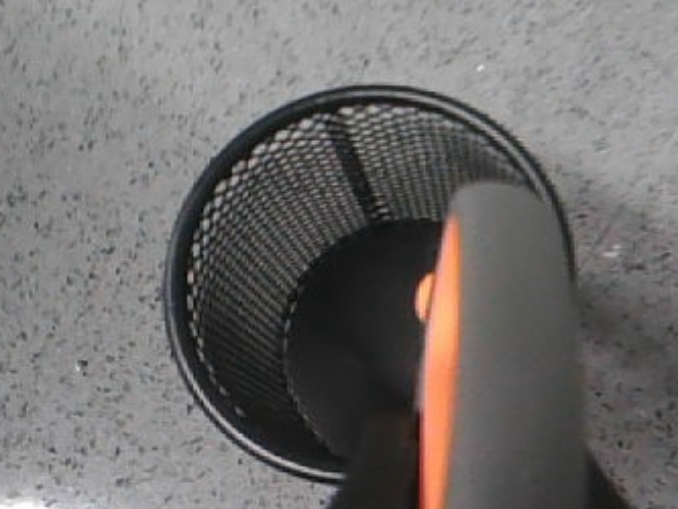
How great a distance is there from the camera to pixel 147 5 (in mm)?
353

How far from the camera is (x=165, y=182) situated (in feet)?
1.095

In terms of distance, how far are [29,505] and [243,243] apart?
4.52 inches

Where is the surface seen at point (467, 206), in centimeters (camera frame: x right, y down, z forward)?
(1.2, -0.4, 9.2)

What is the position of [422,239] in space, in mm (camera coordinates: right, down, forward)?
(26, -5, 309)

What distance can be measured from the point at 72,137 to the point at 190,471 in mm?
117

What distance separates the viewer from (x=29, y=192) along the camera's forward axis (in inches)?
13.36

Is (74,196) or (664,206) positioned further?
(74,196)

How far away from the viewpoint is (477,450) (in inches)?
2.82

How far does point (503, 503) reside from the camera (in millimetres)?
70

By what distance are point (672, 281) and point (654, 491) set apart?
0.064 metres

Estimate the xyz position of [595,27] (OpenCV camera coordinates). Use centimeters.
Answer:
(8.6, -7.7, 32.8)

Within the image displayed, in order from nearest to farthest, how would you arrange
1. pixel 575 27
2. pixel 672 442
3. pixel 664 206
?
pixel 672 442 → pixel 664 206 → pixel 575 27

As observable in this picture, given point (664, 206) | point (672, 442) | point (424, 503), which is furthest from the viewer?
point (664, 206)

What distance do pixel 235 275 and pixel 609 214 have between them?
12.5cm

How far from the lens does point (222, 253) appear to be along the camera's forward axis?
24.4 cm

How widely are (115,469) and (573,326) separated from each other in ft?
0.825

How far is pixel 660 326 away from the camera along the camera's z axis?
29.7cm

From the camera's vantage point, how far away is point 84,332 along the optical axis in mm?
323

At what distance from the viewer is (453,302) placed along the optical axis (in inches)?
3.34

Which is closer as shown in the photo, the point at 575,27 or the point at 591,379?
the point at 591,379

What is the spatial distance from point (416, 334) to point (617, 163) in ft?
0.283
